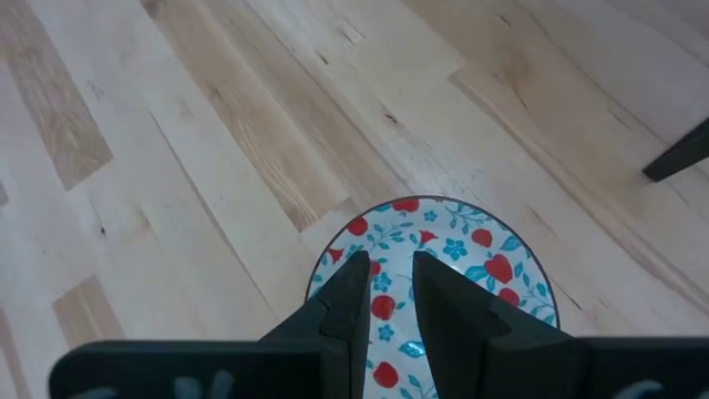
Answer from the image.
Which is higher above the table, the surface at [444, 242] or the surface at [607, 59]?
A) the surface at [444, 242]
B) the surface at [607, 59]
A
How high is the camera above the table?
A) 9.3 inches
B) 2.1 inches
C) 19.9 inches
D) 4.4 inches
A
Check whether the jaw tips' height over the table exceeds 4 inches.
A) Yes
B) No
A
